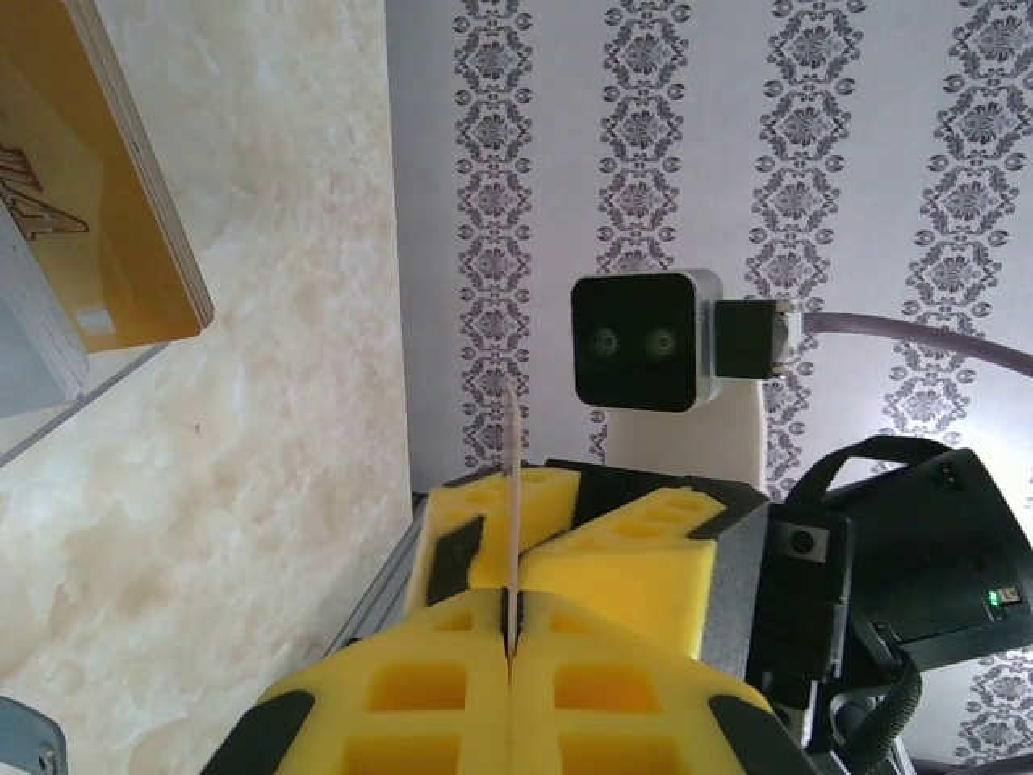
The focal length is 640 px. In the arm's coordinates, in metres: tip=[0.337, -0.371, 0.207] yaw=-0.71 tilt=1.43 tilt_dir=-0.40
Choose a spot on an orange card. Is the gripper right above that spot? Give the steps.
Orange card: at (105, 194)
Spot straight below the gripper: left of the image
Error right in the image ≈ 0.058 m
Error up in the image ≈ 0.074 m
Image right, in the arm's axes = (cos(yaw), sin(yaw)) = (cos(-0.71), sin(-0.71)) = (0.758, -0.652)
Image up, in the arm's axes = (-sin(yaw), cos(yaw)) = (0.652, 0.758)
Move = error right × image right + error up × image up = 0.058 × (0.758, -0.652) + 0.074 × (0.652, 0.758) = (0.092, 0.018) m
New position = tip + move = (0.337, -0.371) + (0.092, 0.018) = (0.429, -0.353) m
Length of the move = √(0.092² + 0.018²) = 0.094 m
Lined up (within 0.02 m)? 0.094 ≥ 0.02, so no
